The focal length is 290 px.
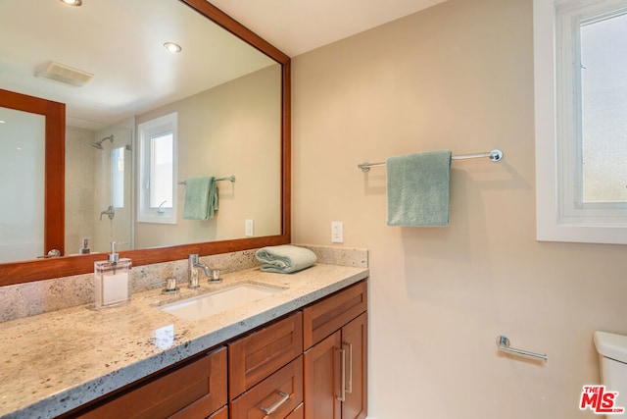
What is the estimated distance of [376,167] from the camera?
1.57 metres

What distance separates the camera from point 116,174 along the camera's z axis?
3.73ft

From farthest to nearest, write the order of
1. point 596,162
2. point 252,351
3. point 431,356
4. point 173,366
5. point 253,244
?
point 253,244
point 431,356
point 596,162
point 252,351
point 173,366

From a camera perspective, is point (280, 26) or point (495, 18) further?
point (280, 26)

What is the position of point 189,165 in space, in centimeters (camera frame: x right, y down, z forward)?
(-60, -21, 141)

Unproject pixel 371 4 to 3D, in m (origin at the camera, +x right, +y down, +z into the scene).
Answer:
(0.28, -0.99, 1.41)

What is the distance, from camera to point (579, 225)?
3.70 feet

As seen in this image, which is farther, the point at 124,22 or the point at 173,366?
the point at 124,22

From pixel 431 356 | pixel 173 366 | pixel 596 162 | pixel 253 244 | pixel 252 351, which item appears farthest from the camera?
pixel 253 244

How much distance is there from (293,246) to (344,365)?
25.8 inches

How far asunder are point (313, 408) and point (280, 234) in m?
0.97

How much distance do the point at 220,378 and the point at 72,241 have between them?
2.33 ft

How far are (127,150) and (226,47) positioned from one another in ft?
2.57

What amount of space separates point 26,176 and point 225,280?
31.9 inches

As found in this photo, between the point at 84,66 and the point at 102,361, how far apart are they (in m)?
1.01

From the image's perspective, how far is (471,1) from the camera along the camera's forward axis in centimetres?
133

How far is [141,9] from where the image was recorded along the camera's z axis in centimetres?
119

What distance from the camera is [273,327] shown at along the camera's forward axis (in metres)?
0.98

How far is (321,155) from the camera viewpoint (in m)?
1.77

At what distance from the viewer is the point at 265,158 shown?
182 cm

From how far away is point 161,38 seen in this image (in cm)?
129

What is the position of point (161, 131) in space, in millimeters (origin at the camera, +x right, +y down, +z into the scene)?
(-685, -348, 1312)

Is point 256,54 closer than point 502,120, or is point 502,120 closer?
point 502,120
